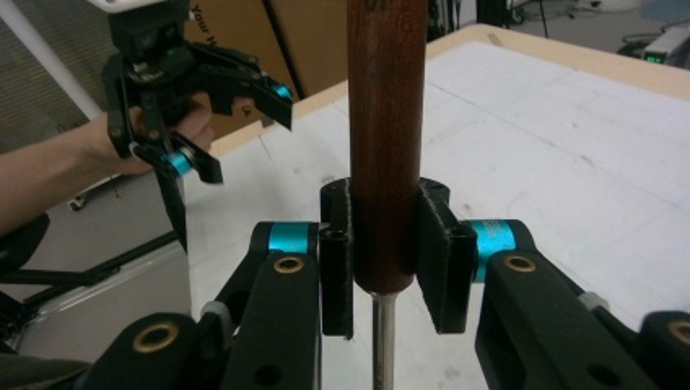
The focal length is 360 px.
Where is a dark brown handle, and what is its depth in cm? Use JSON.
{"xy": [386, 21], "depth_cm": 7.2}
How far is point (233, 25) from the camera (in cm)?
166.7
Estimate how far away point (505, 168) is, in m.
0.340
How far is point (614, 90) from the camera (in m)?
0.383
